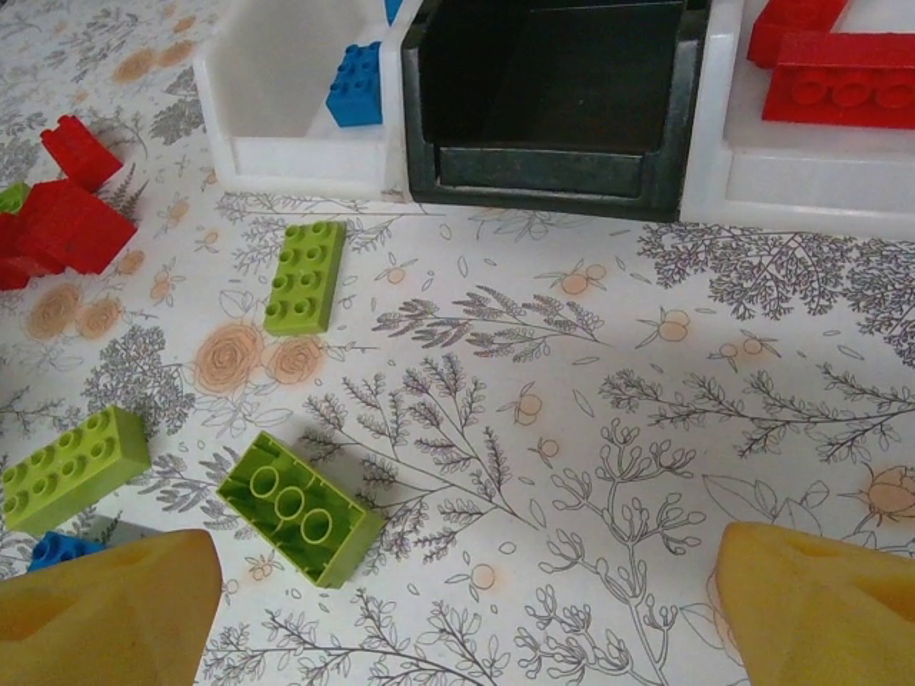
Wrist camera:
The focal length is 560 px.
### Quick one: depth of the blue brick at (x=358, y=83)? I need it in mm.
Roughly 321 mm.

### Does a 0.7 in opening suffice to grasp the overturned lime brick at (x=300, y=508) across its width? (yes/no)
No.

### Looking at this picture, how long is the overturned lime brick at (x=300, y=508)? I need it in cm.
Roughly 6.7 cm.

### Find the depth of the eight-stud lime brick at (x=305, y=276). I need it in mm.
Roughly 283 mm.

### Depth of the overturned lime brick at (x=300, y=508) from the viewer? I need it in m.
Roughly 0.217 m.

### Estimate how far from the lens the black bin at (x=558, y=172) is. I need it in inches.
Roughly 9.3 in.

